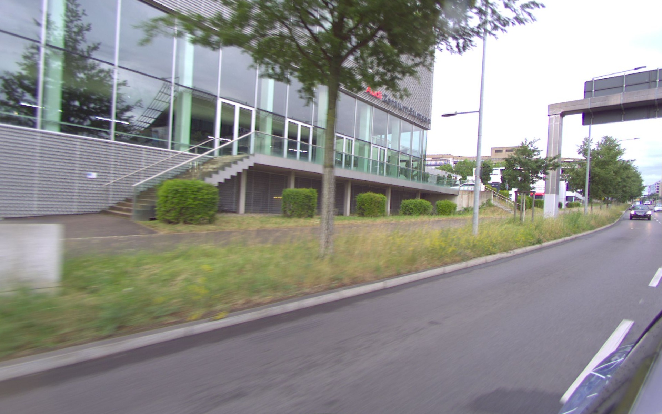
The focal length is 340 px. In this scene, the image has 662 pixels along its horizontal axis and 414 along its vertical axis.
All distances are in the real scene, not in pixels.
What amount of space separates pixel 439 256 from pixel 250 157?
10.4 metres

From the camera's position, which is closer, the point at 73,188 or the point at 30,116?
the point at 73,188

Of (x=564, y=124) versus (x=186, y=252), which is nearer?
(x=186, y=252)

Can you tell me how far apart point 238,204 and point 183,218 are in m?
5.83

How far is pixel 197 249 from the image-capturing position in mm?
6702

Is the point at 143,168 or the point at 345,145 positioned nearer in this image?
the point at 143,168

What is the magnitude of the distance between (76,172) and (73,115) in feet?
37.8

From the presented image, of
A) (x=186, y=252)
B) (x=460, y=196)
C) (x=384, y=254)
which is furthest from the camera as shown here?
(x=460, y=196)

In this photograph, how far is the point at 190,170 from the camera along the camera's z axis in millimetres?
17036

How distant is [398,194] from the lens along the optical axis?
3341 centimetres

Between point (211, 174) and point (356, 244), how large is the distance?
8.22 metres

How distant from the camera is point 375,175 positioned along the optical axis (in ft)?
76.8

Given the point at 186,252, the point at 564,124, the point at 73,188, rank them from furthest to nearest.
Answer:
the point at 564,124 → the point at 73,188 → the point at 186,252

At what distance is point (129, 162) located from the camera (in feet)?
50.8

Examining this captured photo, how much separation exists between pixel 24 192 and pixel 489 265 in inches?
634

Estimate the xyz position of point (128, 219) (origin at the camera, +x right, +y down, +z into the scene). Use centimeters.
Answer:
(-701, 57, 1213)

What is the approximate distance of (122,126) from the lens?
2344 cm

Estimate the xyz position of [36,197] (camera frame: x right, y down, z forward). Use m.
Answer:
(-11.09, -0.21, 13.07)

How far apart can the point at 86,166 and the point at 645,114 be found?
92.6 feet

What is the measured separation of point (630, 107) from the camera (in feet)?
63.6

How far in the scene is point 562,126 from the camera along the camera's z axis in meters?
20.8

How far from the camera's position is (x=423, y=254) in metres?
7.99

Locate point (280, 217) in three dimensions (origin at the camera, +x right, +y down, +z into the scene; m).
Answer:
(-2.13, 0.65, 16.01)
